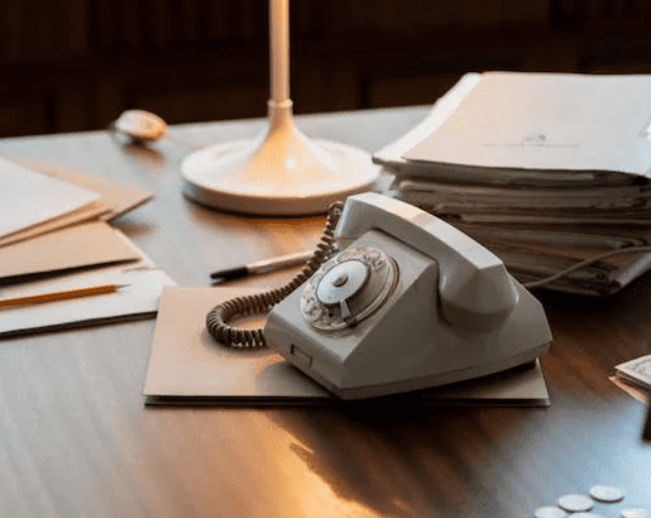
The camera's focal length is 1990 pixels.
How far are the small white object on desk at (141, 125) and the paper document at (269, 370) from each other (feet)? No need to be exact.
Approx. 2 ft.
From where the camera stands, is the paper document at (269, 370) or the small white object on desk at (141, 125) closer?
The paper document.
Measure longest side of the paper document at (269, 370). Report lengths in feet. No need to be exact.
Approx. 1 ft.
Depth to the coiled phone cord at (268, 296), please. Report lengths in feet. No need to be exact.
Approx. 6 ft.
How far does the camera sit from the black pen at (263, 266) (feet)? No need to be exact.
Approx. 6 ft.
